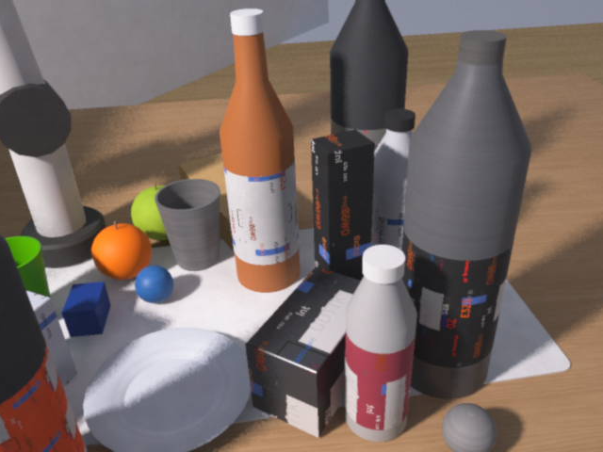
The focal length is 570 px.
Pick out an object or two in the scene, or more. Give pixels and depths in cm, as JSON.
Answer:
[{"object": "ball", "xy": [154, 284], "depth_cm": 61.9}, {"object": "cup", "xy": [192, 224], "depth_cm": 64.8}, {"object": "bottle", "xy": [379, 347], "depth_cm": 42.4}, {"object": "plate", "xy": [168, 392], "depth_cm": 53.0}]

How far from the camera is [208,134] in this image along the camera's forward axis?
105.3 cm

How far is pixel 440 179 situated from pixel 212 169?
47.3cm

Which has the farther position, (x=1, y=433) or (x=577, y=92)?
(x=577, y=92)

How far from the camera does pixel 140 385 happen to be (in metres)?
0.538

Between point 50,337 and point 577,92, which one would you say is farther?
point 577,92

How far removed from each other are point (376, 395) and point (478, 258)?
133 mm

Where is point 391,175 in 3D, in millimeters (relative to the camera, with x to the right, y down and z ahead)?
(91, -51, 579)

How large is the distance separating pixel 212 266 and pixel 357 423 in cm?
29.5

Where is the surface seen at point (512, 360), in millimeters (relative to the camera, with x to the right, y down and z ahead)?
(204, 130, 555)

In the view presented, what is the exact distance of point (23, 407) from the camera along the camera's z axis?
0.348 m

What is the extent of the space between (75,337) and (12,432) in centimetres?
26.2

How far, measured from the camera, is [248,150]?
0.558 m

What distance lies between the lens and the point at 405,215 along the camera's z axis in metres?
0.463

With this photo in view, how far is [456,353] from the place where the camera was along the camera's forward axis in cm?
48.7

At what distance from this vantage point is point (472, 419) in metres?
0.450

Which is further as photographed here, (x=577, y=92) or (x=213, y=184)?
(x=577, y=92)

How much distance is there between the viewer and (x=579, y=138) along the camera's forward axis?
974 millimetres
